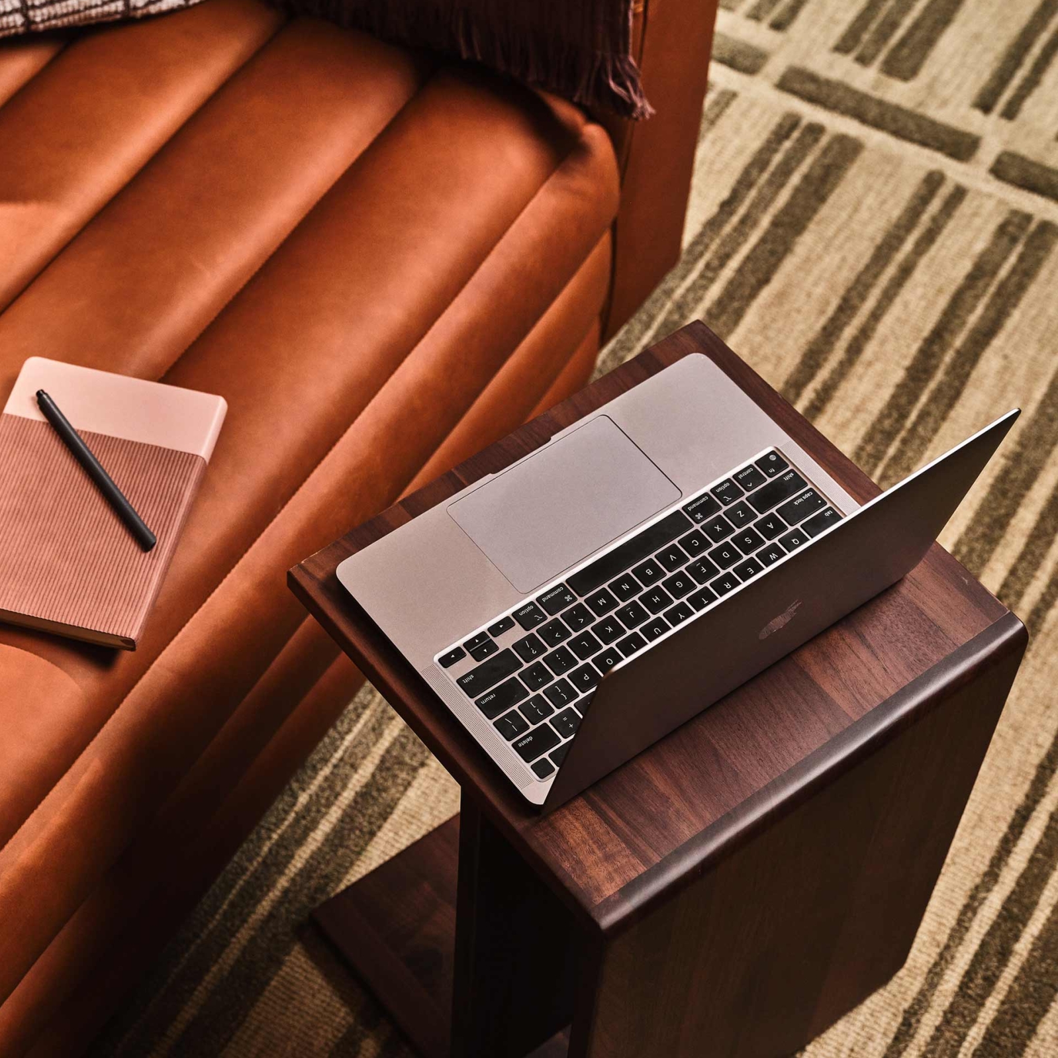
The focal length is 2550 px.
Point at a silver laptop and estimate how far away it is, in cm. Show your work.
Position in the image: (638, 573)
Edges: (404, 654), (1014, 415)
Size in pixels = sqrt((1014 - 404)^2 + (654 - 415)^2) = 655 px
True size ≈ 40.9 cm
Distance from the camera = focal length * true size / size in pixels = 2550 * 40.9 / 655 = 159.2 cm
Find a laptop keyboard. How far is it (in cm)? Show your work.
Position in the image: (629, 605)
Edges: (477, 710), (802, 480)
Size in pixels = sqrt((802 - 477)^2 + (710 - 480)^2) = 398 px
True size ≈ 24.9 cm
Distance from the camera = focal length * true size / size in pixels = 2550 * 24.9 / 398 = 159.5 cm
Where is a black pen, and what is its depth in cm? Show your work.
Position in the image: (96, 469)
Edges: (36, 390), (151, 547)
Size in pixels = sqrt((151 - 36)^2 + (547 - 390)^2) = 195 px
True size ≈ 13.1 cm
Distance from the camera = focal length * true size / size in pixels = 2550 * 13.1 / 195 = 171.3 cm
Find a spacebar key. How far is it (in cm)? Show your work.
Position in the image: (629, 553)
Edges: (571, 588), (687, 517)
Size in pixels = sqrt((687 - 571)^2 + (588 - 517)^2) = 136 px
True size ≈ 8.6 cm
Distance from the camera = focal length * true size / size in pixels = 2550 * 8.6 / 136 = 161.2 cm
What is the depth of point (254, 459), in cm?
177.3
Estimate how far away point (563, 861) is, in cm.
149.8
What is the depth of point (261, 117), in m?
1.94
